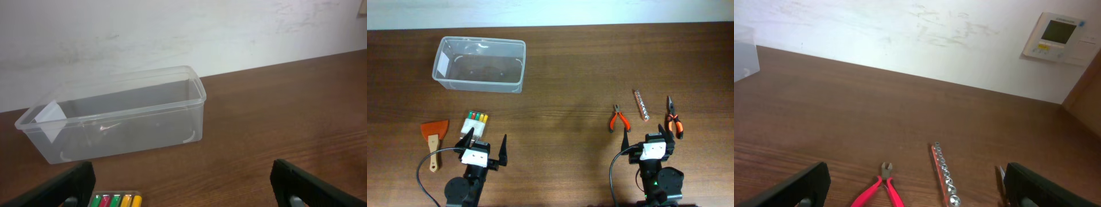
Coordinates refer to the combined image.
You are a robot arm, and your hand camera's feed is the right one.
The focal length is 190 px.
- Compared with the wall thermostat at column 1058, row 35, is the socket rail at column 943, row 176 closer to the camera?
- yes
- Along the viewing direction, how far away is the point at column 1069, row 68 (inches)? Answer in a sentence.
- The camera is separated from the point at column 1069, row 68 by 24.4in.
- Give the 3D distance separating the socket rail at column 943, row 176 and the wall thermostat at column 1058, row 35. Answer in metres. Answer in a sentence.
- A string stretched from the socket rail at column 943, row 176 to the wall thermostat at column 1058, row 35 would measure 0.578m.
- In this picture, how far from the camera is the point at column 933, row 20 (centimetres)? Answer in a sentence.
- The range from the camera to the point at column 933, row 20 is 55.2cm.
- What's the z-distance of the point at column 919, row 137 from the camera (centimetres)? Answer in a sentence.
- The depth of the point at column 919, row 137 is 37.4cm.
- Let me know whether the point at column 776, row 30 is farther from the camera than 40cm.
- yes
